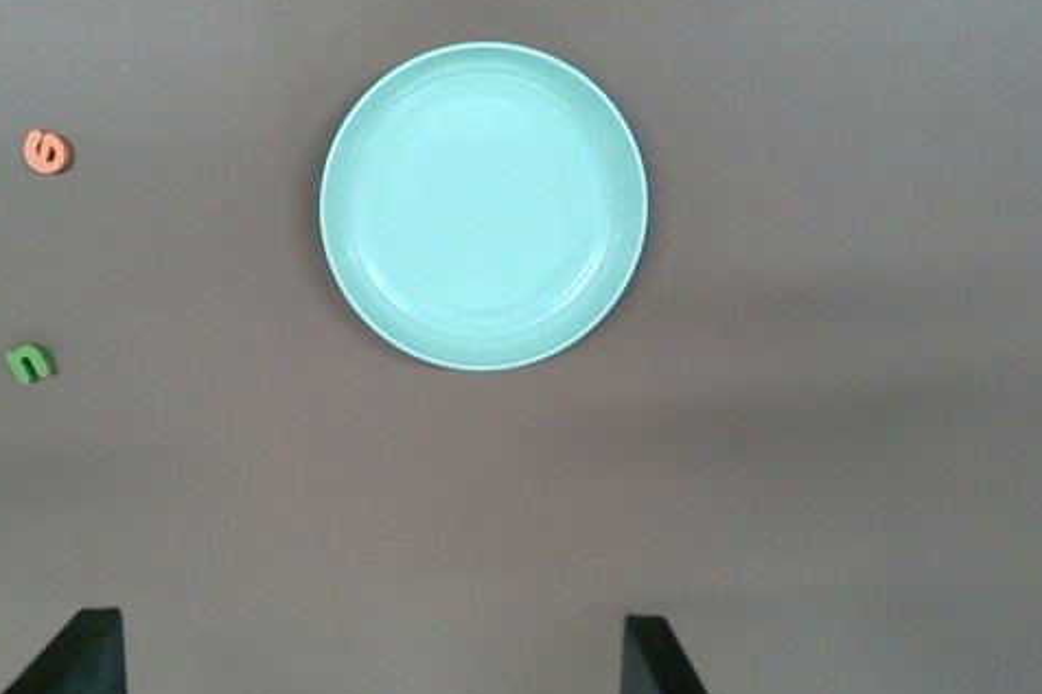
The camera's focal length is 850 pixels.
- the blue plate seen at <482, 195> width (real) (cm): 19.8
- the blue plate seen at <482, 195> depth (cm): 53.1
